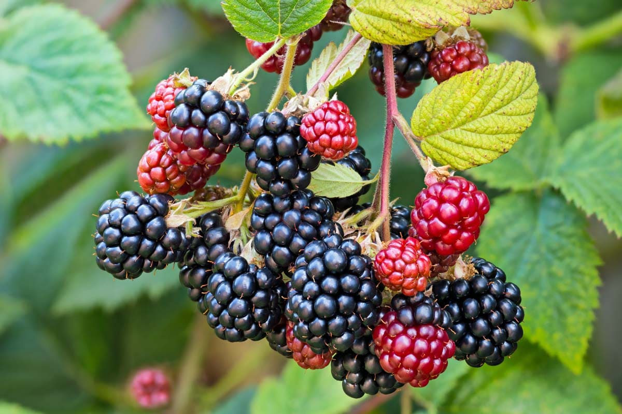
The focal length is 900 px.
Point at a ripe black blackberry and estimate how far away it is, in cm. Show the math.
Pixel: (332, 295)
Edges: (328, 350), (338, 234)
Apparent span = √((338 − 328)² + (350 − 234)²) = 116 px
Real span ≈ 2.3 cm
Distance = focal length × real span / apparent span = 900 × 2.3 / 116 = 17.8 cm
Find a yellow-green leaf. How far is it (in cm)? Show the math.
Pixel: (477, 114)
Edges: (421, 146), (534, 80)
Apparent span = √((534 − 421)² + (146 − 80)²) = 131 px
Real span ≈ 2.7 cm
Distance = focal length × real span / apparent span = 900 × 2.7 / 131 = 18.5 cm
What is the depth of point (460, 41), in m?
0.202
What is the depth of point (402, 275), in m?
0.175
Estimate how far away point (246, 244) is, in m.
0.194
